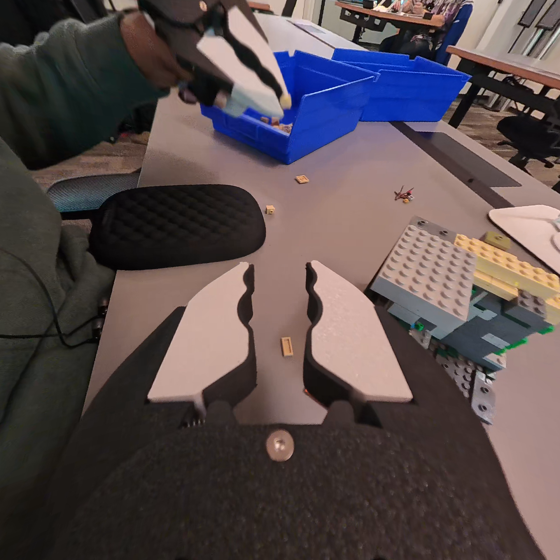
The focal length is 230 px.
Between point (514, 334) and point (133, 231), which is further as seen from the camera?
point (133, 231)

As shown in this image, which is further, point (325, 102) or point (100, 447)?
point (325, 102)

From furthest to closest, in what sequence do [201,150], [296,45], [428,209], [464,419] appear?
[296,45]
[201,150]
[428,209]
[464,419]

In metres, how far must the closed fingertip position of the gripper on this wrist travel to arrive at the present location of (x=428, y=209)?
0.342

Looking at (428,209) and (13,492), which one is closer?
(13,492)

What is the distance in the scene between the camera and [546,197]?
44.5cm

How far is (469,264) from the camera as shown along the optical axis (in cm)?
15.0

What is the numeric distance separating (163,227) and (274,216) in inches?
5.40

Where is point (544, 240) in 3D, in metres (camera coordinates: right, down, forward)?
(0.390, -0.058, 0.346)

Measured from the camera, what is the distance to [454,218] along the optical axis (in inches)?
14.30

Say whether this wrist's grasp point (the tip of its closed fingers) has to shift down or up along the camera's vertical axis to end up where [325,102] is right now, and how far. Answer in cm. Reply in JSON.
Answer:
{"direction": "up", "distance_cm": 27.3}

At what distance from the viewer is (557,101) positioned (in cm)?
121.1

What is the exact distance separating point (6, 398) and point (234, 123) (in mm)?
444

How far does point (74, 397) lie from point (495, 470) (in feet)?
0.729

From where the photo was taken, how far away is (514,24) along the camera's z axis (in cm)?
338.8

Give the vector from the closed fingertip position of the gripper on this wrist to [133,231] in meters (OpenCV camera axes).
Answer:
(-0.152, -0.042, 0.099)

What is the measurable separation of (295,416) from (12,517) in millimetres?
155

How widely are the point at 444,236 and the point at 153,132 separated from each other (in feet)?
1.622

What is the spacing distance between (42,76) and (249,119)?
0.245m

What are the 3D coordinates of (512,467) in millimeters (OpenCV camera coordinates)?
(166, 134, 168)

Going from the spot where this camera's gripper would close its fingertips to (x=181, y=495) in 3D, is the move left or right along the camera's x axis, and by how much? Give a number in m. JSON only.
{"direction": "left", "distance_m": 0.018}

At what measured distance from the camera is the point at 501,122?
1745 millimetres

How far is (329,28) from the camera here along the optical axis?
3734mm

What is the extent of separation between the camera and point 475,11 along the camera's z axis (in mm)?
3586

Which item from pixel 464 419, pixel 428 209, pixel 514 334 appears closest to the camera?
pixel 464 419

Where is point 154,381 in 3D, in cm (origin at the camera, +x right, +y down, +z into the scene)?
(-3.5, 2.8, 6.6)

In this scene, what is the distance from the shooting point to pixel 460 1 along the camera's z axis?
2619mm
